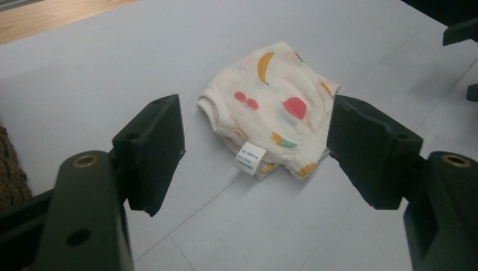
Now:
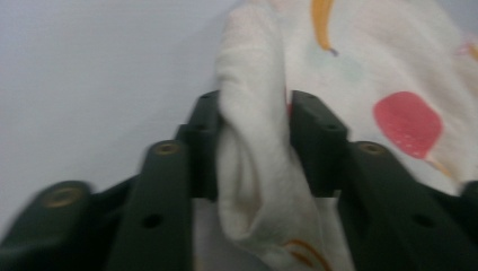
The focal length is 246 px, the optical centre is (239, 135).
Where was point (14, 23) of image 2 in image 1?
[147, 70]
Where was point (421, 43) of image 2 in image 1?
[303, 81]
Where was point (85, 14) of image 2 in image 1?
[171, 68]
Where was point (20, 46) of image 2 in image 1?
[149, 78]
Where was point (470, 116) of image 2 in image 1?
[317, 105]
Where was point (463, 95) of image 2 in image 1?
[316, 98]
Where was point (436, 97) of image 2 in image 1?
[306, 99]
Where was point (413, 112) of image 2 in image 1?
[296, 103]
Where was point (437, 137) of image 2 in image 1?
[304, 111]
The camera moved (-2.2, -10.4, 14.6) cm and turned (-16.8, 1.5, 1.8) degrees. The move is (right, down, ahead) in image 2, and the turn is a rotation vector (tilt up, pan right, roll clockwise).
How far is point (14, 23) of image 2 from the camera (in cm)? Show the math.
Match in image 1: (147, 70)
Lens distortion: small
Without the rotation = (147, 70) rotated by (16.8, -1.5, -1.8) degrees = (123, -14)
Disparity in x = 123 - 14 = 109 px
Pixels from centre = 123 - 239 = -116 px
Depth = (focal length * move right - pixels from centre * move ahead) / disparity = (246 * (-2.2) - (-116) * 14.6) / 109 = (-541.2 - (-1693.6)) / 109 = 1152.4 / 109 = 10.6 cm
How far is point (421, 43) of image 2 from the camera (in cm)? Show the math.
Match in image 1: (303, 81)
Lens distortion: small
Without the rotation = (303, 81) rotated by (16.8, -1.5, -1.8) degrees = (300, -4)
Disparity in x = 300 - 421 = -121 px
Pixels from centre = 300 - 239 = 61 px
Depth = (focal length * move right - pixels from centre * move ahead) / disparity = (246 * (-2.2) - 61 * 14.6) / (-121) = (-541.2 - 890.6) / (-121) = -1431.8 / (-121) = 11.8 cm
